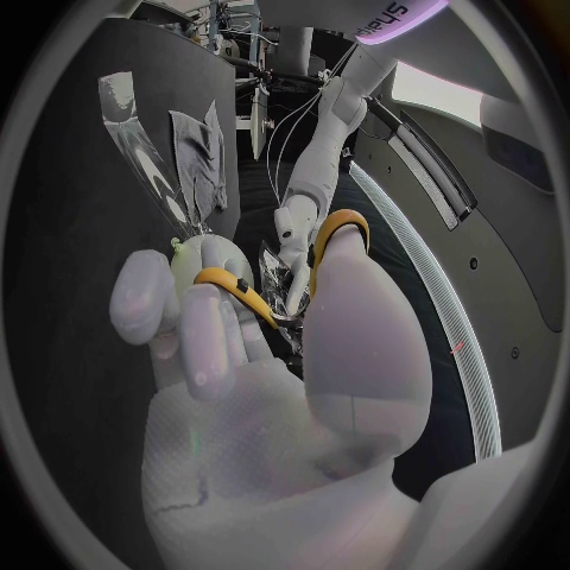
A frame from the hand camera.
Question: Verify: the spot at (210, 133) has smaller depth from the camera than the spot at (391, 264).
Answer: Yes

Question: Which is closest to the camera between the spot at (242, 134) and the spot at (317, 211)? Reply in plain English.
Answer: The spot at (317, 211).

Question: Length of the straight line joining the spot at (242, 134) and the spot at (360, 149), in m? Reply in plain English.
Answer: It comes to 1.90 m.

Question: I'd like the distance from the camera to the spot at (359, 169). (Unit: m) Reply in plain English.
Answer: It's 2.19 m away.

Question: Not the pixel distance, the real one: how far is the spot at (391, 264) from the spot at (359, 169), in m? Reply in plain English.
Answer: Roughly 1.65 m.

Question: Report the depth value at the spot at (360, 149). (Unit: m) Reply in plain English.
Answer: Roughly 2.10 m from the viewpoint.

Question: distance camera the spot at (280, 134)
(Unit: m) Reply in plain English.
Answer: Maybe 2.04 m.

